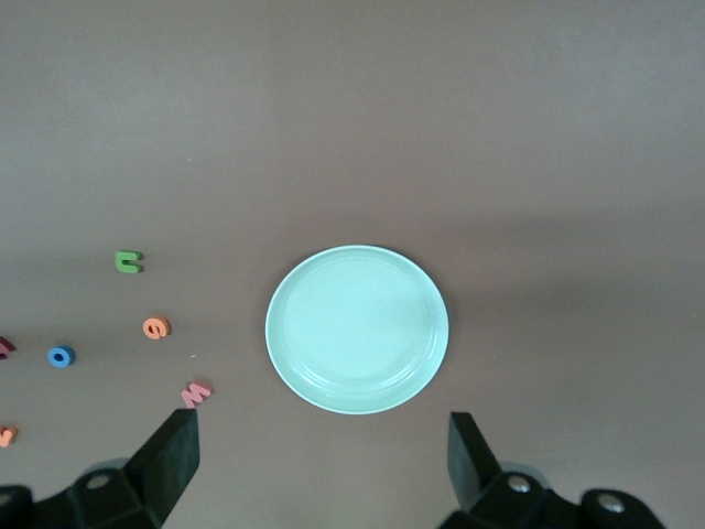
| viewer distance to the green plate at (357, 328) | 19 inches |
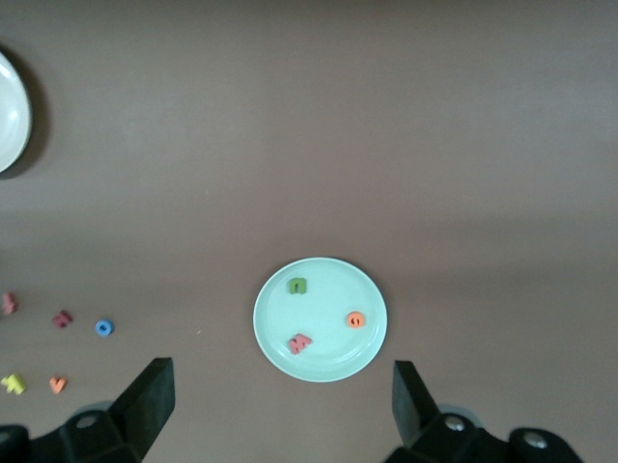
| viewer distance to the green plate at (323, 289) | 22 inches |
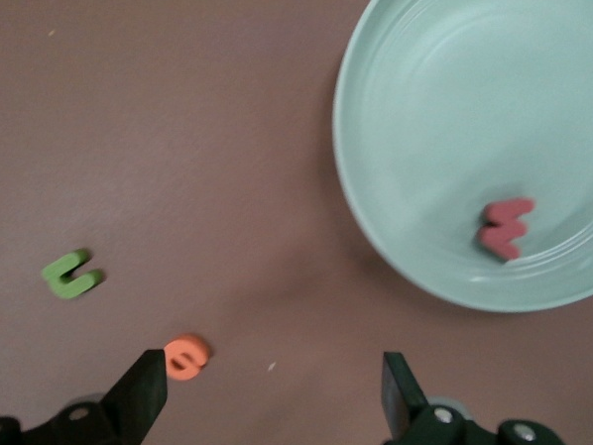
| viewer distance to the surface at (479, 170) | 8 inches |
